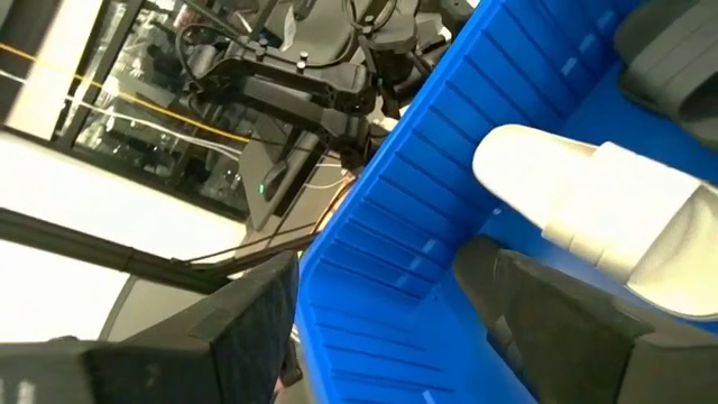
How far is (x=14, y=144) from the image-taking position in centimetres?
264.4

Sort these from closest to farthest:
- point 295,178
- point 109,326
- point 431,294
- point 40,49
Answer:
point 431,294, point 295,178, point 109,326, point 40,49

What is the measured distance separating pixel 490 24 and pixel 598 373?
395mm

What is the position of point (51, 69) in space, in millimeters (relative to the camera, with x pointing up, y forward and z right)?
(953, 2571, -2249)

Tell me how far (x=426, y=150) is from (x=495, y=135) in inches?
3.05

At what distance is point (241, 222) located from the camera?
369.0 centimetres

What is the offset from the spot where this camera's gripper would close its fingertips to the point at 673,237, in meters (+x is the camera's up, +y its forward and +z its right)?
(-0.009, 0.172, 0.231)

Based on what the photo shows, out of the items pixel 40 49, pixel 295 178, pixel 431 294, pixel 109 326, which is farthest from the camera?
pixel 40 49

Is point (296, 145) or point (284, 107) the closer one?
point (284, 107)

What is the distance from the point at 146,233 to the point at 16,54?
1.524m

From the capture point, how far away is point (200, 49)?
0.544 m

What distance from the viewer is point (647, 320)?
0.065 m

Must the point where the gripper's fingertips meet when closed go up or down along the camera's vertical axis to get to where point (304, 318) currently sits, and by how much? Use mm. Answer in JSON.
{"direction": "down", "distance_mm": 112}

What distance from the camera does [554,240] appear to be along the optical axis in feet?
1.023

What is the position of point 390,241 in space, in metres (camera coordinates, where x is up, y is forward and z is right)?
(-0.051, 0.468, 0.033)

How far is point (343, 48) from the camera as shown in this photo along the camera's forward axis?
34.64 inches

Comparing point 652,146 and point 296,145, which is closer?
point 652,146

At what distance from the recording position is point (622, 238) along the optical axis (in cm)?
27.4

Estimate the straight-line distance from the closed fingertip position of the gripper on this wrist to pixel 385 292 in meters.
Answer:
0.406

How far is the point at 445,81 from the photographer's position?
394mm

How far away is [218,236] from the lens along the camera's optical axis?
3.544 metres

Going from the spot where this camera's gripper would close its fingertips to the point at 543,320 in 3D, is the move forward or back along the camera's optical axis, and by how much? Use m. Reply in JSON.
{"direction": "back", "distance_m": 0.028}

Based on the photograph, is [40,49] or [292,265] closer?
[292,265]

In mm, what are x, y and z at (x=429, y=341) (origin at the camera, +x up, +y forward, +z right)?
(-193, 502, 89)

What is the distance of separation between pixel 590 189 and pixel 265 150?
3.429 feet

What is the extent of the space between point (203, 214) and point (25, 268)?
1.342 meters

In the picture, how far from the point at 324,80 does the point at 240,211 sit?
10.950 ft
